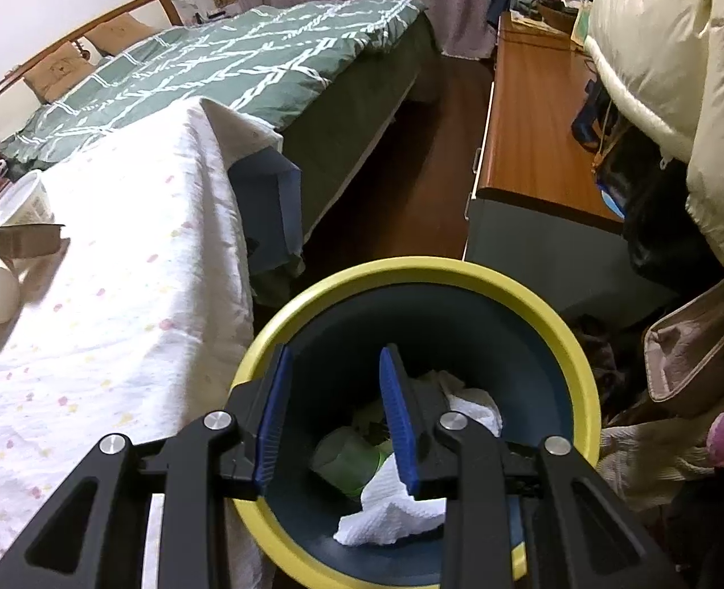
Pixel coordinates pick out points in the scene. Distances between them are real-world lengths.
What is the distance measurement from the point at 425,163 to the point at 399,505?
149.1cm

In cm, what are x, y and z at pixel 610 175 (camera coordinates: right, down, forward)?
(39.1, -17.3, 42.0)

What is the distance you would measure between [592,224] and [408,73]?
4.255 feet

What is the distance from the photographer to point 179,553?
38mm

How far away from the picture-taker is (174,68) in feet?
3.786

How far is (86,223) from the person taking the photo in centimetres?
25.1

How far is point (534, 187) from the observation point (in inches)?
18.50

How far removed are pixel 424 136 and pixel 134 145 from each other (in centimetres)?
158.4

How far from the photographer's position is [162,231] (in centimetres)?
22.6

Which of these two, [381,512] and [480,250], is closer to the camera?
[381,512]

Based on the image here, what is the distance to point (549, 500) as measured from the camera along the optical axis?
0.179 feet

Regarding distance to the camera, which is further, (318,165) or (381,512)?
(318,165)

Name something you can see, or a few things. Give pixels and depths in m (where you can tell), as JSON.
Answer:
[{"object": "wooden desk", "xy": [531, 124], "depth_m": 0.575}, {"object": "cream jacket", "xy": [679, 39]}]

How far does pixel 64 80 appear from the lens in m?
1.264

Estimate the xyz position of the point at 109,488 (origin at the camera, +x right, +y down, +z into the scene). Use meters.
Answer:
(-0.047, 0.039, 0.046)

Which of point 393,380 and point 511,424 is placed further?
point 511,424

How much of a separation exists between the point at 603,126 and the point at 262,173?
0.572 meters

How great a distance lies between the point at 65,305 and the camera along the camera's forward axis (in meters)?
0.197
